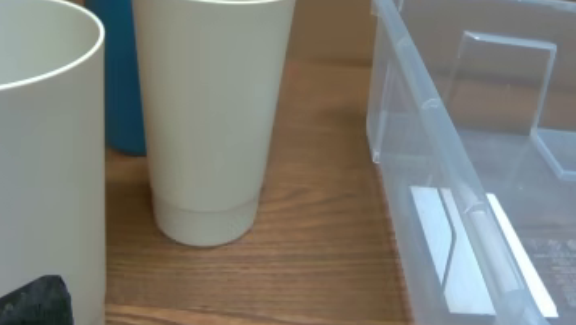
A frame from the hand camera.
- depth from camera for point (x=28, y=33)
Answer in a sentence.
- The distance from the camera to point (x=28, y=33) comes out to 22.4 centimetres.
- depth from camera for point (x=10, y=259)
Answer in a sentence.
- The distance from the camera to point (x=10, y=259) comes out to 19.5 centimetres.
- depth from camera for point (x=121, y=253)
Answer in a sentence.
- The distance from the camera to point (x=121, y=253) comes out to 33.5 centimetres.
- depth from camera for point (x=139, y=214)
Answer in a sentence.
- The distance from the camera to point (x=139, y=214) comes out to 36.5 centimetres.
- depth from camera for point (x=99, y=274)
Answer in a sentence.
- The distance from the camera to point (x=99, y=274) comes out to 24.6 centimetres.
- depth from camera for point (x=165, y=165)
Answer in a sentence.
- The distance from the camera to point (x=165, y=165) comes out to 31.4 centimetres.
- how about point (x=452, y=144), is it farther than 50 centimetres from the camera
True or false?
- False
